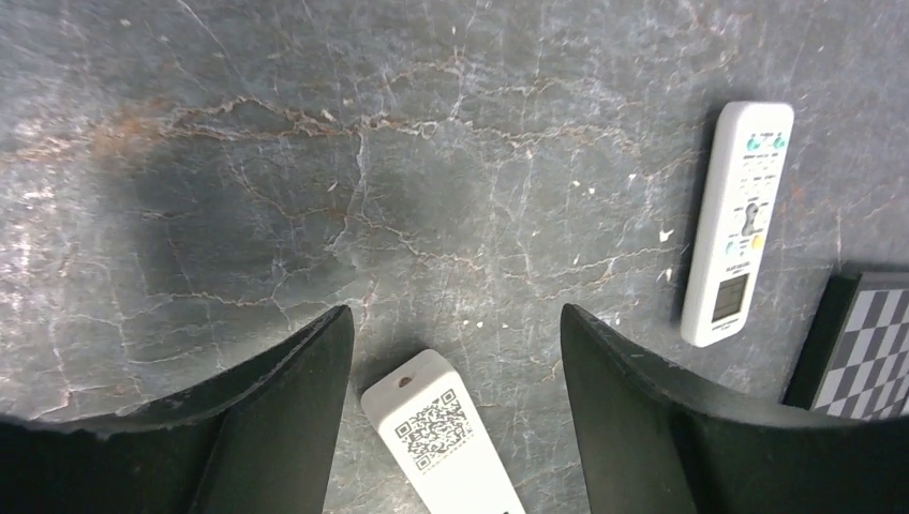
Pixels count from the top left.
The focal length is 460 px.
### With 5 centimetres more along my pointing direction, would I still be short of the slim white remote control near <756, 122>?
Yes.

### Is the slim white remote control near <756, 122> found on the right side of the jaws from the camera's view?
Yes.

